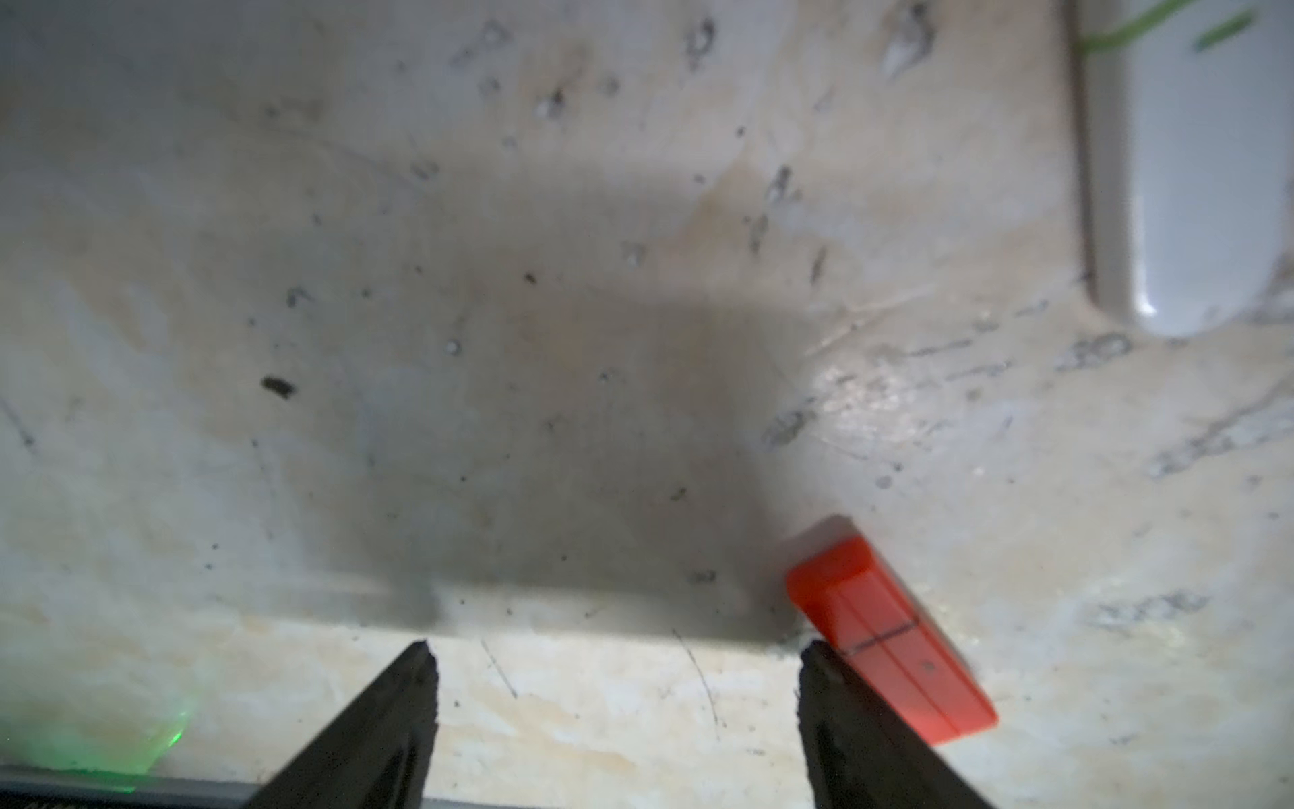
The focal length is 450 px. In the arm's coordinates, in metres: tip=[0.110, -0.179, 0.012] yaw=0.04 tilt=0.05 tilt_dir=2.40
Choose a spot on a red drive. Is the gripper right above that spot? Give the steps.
Red drive: at (842, 588)
Where the gripper would land: (634, 636)
Offset right in the picture ≈ 0.040 m
Offset up in the picture ≈ 0.021 m
Picture right, in the arm's axes = (cos(yaw), sin(yaw)) = (cos(0.04), sin(0.04)) = (0.999, 0.040)
Picture up, in the arm's axes = (-sin(yaw), cos(yaw)) = (-0.040, 0.999)
Move = offset right × picture right + offset up × picture up = 0.040 × (0.999, 0.040) + 0.021 × (-0.040, 0.999) = (0.039, 0.023) m
Target = tip + move = (0.110, -0.179) + (0.039, 0.023) = (0.149, -0.156) m
Distance to move = √(0.039² + 0.023²) = 0.045 m
Lined up (within 0.02 m)? 0.045 ≥ 0.02, so no
